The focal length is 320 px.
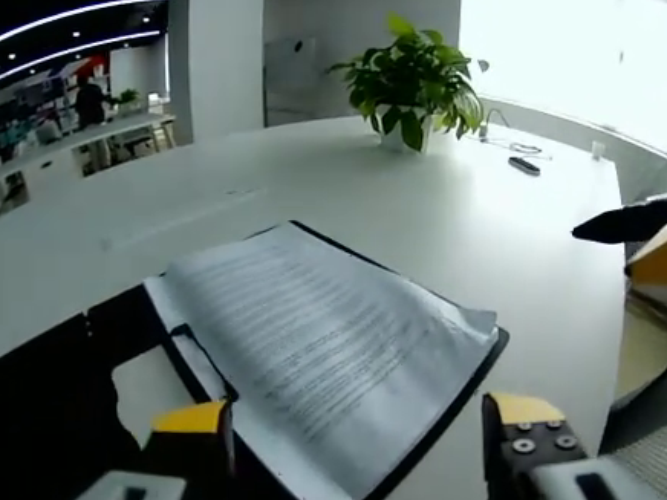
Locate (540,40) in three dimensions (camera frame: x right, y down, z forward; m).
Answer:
(1.379, -1.452, 1.505)

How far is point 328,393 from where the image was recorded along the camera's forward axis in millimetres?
204

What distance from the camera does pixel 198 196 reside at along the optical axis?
546 mm

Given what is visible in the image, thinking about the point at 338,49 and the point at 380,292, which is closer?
the point at 380,292

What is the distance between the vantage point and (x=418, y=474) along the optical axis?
15.8 cm

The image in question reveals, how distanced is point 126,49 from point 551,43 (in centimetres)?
643.2

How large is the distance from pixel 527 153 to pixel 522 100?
1.242 metres

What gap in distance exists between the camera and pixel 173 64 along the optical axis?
2339 millimetres

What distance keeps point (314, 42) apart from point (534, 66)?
2.106 m

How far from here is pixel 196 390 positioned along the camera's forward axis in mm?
207

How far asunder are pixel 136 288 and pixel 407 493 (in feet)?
1.088

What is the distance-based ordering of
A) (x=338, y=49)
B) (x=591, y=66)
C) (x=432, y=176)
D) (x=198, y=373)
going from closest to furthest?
1. (x=198, y=373)
2. (x=432, y=176)
3. (x=591, y=66)
4. (x=338, y=49)

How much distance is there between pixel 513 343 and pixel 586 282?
0.186 meters

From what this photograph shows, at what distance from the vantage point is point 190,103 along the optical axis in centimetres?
232.2

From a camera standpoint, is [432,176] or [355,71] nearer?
[432,176]

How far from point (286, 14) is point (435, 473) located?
13.056ft

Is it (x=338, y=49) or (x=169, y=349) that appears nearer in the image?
(x=169, y=349)

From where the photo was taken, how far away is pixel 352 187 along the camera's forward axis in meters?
0.571

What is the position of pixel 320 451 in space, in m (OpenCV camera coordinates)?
(-0.010, 0.121, 0.167)

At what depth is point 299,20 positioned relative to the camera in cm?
283.8

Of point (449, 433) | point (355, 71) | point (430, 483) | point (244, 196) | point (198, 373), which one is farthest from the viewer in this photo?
point (355, 71)

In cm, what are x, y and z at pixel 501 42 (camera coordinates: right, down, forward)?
(116.0, -149.9, 171.0)

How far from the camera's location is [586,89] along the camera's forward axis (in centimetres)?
142.5
